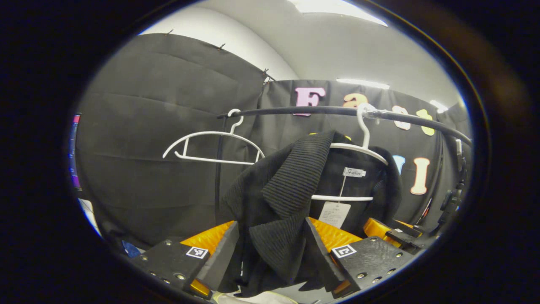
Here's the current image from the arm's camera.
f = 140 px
Camera-to-black cardigan @ column 291, row 190 range? A rough figure will do. Write numbers in words.
Answer:
One hundred twenty-nine millimetres.
Camera-to-pixel column 196, row 126 range? A rough figure will do. Write numbers in words.
Answer:
Eight hundred fifteen millimetres.
Camera-to-black rail @ column 295, row 111 range? A rough figure will do. Write numbers in words.
Answer:
Two hundred ninety millimetres.
Camera-to-pixel column 342, row 240 range? A rough figure will do. Write numbers in words.
Answer:
Seventy-seven millimetres.
